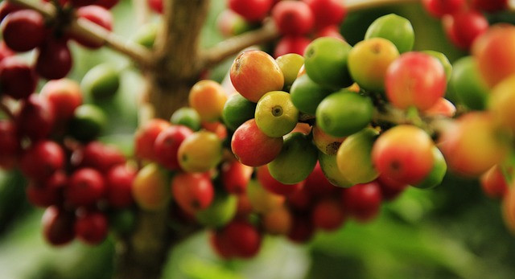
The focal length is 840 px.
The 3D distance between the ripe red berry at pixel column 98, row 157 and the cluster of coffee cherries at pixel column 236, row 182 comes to 6 cm.
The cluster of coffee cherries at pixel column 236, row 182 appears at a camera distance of 25 cm.
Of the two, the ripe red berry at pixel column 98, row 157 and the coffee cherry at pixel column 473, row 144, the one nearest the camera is the coffee cherry.
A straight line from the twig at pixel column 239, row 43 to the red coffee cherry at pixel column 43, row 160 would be 8 cm long.
